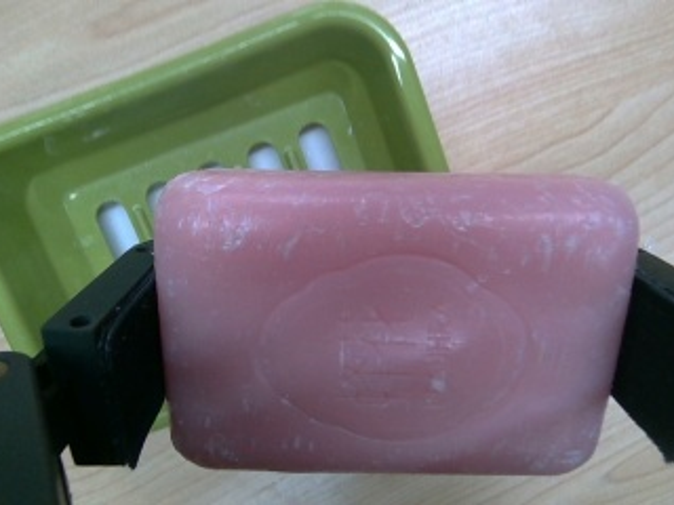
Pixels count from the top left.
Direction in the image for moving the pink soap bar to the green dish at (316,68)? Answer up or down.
Up.

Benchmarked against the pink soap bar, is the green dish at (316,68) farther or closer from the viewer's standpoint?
Farther.

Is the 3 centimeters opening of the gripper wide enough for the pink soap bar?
Nope.

